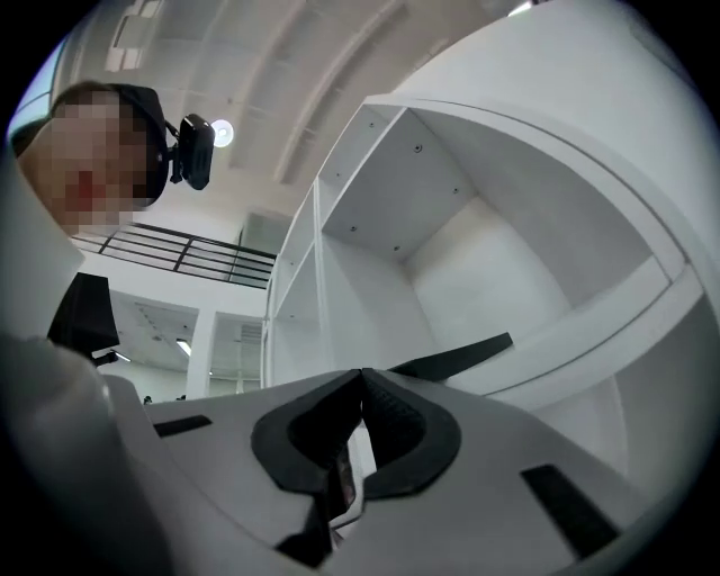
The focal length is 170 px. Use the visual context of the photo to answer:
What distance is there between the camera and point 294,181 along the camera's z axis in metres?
3.39

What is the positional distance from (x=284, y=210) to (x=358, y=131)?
4141 millimetres

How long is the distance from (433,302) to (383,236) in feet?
0.61

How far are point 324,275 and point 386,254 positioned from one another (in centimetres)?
20.5

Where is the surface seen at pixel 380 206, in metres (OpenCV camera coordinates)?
(0.035, -0.155, 0.307)

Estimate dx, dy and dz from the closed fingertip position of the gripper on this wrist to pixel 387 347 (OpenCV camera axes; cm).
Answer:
(4.7, 4.3, 15.5)

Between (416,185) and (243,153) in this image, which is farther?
(243,153)

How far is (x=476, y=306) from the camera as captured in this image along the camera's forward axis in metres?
0.29

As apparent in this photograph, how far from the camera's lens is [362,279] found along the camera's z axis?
322 mm

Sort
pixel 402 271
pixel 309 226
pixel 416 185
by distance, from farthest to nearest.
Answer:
1. pixel 309 226
2. pixel 402 271
3. pixel 416 185

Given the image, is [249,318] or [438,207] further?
[249,318]

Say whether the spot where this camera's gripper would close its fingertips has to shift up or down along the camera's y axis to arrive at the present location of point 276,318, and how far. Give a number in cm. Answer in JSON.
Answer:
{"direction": "down", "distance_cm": 6.7}

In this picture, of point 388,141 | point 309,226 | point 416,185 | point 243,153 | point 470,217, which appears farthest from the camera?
point 243,153

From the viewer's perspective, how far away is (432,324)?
0.36 meters

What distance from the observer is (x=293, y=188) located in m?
3.50

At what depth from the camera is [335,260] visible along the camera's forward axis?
0.31 m

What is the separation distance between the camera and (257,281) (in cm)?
261.8

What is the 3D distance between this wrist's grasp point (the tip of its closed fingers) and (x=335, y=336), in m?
0.12

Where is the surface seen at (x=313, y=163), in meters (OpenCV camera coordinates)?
(-1.078, -2.712, 3.181)

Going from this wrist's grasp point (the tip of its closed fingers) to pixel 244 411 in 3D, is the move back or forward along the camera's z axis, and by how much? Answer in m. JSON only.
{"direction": "back", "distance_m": 0.057}

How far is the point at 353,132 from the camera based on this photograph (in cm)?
40.0

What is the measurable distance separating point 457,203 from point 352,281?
11.26 inches

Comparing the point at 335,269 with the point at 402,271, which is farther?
the point at 402,271

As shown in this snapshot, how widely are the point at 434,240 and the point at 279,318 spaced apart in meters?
0.58

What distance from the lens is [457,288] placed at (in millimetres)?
327

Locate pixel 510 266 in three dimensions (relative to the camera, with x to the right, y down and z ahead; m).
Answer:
(0.264, -0.038, 0.247)

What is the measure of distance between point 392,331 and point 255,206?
4.66 metres
